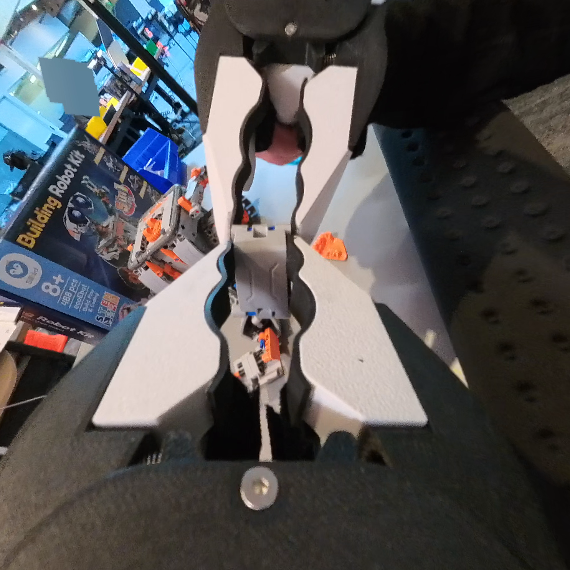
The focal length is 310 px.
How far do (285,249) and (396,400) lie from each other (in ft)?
0.27

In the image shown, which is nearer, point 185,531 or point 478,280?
point 185,531

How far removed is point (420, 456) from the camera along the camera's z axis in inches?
2.38

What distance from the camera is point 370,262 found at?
29.3cm

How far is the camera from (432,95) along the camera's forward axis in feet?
0.83

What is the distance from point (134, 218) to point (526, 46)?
20.65 inches

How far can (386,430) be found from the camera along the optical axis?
64mm

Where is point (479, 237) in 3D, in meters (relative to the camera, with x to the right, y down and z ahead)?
(0.133, -0.034, 0.222)

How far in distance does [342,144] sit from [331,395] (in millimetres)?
124

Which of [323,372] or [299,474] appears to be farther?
[323,372]

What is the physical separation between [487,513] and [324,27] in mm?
186

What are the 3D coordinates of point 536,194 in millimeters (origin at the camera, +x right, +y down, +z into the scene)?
(165, -61, 216)

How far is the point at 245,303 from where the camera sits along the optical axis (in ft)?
0.48

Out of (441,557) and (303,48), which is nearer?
(441,557)

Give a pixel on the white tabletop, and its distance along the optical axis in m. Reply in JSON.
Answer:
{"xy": [384, 223], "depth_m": 0.302}

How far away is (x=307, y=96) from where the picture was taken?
0.15m

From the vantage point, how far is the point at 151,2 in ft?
13.87

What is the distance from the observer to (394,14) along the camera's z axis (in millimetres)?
219
